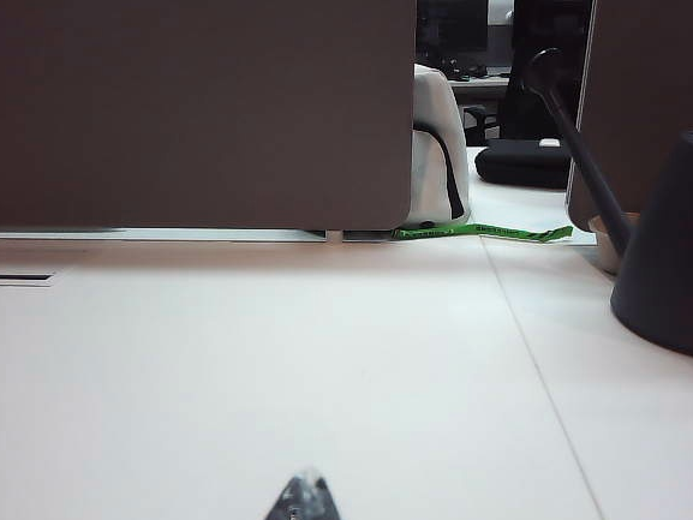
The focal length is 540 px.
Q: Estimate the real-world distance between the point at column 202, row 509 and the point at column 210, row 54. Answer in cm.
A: 51.3
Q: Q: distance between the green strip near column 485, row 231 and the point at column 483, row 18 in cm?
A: 351.4
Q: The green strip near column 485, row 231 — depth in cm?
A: 76.2
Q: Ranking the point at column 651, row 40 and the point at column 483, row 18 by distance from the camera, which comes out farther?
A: point at column 483, row 18
